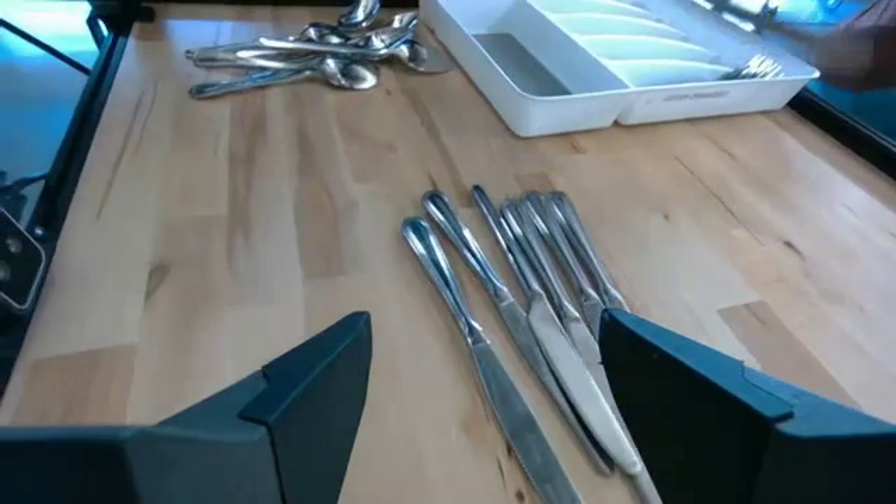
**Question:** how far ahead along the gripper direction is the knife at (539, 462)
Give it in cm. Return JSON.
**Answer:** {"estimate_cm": 7.6}

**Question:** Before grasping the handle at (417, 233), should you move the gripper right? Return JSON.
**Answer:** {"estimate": false}

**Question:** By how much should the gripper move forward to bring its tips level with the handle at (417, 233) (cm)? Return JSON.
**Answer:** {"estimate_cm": 20.4}

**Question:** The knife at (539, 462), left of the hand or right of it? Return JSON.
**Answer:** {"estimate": "right"}

